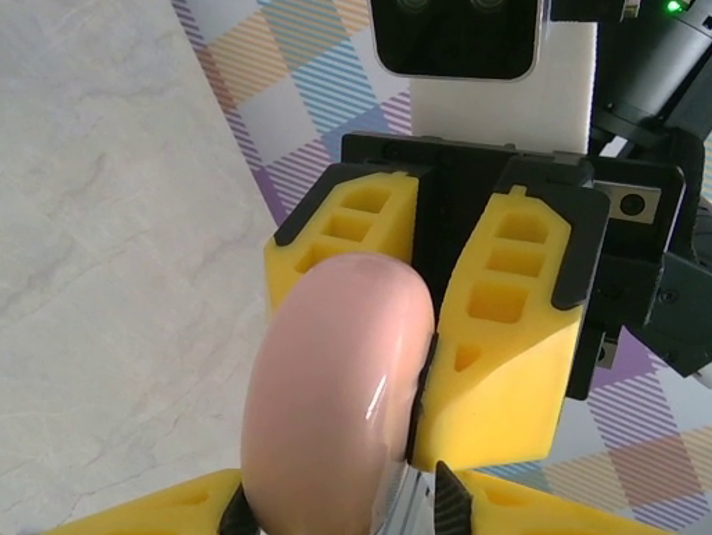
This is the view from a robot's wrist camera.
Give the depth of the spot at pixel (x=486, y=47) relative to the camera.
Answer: 13.3 centimeters
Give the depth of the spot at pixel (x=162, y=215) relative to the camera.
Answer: 48.1 centimeters
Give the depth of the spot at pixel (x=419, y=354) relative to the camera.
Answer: 8.8 centimeters
